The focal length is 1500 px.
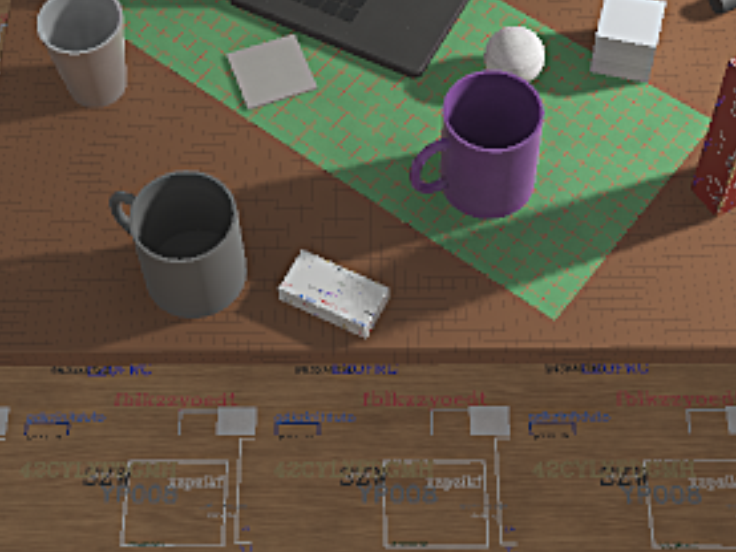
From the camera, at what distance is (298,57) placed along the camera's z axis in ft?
4.763

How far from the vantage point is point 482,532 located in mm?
2141

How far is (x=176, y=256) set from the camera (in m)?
1.344

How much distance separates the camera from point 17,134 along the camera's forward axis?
1417mm

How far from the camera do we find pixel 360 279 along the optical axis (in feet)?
4.296

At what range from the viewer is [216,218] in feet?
4.366

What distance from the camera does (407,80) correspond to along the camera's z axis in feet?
4.723

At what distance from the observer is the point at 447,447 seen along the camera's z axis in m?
2.203
